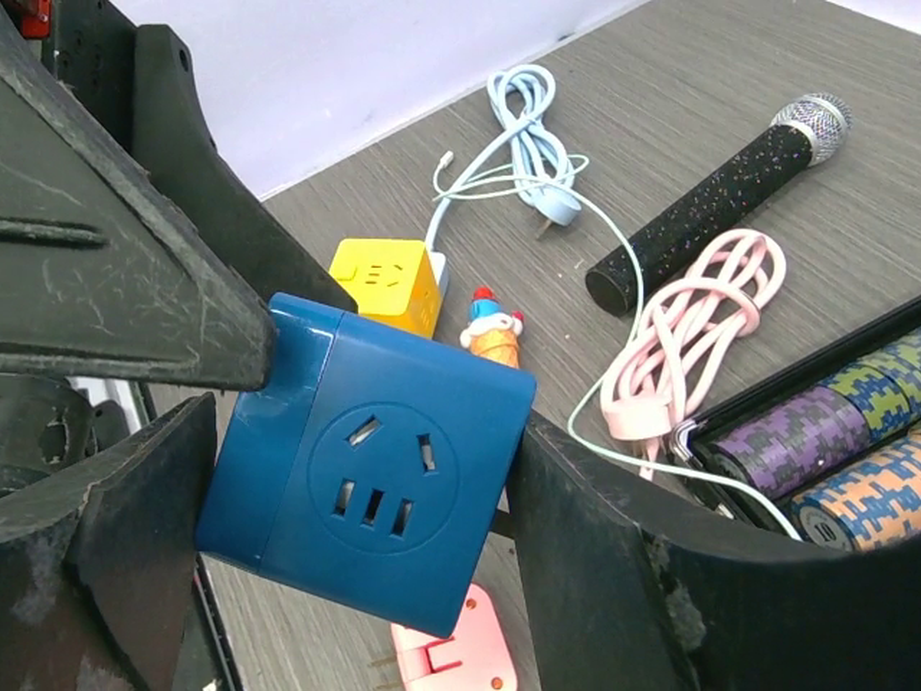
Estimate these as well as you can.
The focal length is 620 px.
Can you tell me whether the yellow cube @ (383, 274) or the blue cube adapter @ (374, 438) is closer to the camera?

the blue cube adapter

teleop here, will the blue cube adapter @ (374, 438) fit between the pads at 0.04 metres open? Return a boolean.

false

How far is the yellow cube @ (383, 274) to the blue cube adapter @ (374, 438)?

10.6 inches

